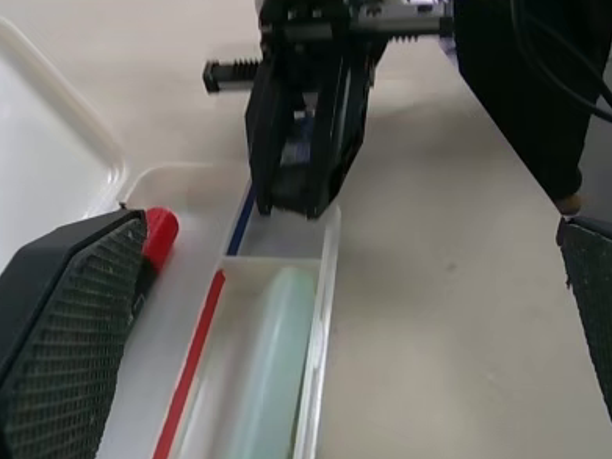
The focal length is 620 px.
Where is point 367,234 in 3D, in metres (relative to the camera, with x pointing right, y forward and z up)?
(0.025, 0.256, -0.002)

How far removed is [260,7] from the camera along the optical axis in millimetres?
248

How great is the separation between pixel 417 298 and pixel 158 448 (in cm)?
10.2

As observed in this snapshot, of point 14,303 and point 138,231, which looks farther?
point 138,231

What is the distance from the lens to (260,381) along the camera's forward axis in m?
0.20

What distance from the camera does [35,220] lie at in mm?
220

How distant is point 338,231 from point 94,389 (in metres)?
0.18

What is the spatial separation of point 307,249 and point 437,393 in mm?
80

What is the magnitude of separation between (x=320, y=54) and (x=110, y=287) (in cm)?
17.8

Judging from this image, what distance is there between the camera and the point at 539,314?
22.0 cm

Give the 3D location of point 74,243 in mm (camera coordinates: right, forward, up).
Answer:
(-30, 79, -2)

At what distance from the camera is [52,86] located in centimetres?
24.5

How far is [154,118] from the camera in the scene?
0.34m

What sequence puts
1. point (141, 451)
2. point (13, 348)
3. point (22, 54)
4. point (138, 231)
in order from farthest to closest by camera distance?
point (22, 54) → point (141, 451) → point (138, 231) → point (13, 348)

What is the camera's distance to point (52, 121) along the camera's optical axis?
0.24 m

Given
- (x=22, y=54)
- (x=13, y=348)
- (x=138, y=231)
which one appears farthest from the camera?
(x=22, y=54)

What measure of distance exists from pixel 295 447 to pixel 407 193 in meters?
0.14

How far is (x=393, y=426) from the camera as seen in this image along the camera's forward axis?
0.18 metres

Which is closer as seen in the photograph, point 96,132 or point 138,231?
point 138,231

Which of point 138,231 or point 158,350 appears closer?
point 138,231

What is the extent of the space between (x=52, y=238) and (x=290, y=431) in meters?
0.12

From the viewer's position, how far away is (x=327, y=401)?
0.629 feet

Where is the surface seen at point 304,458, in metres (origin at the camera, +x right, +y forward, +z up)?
(-0.001, 0.177, -0.064)
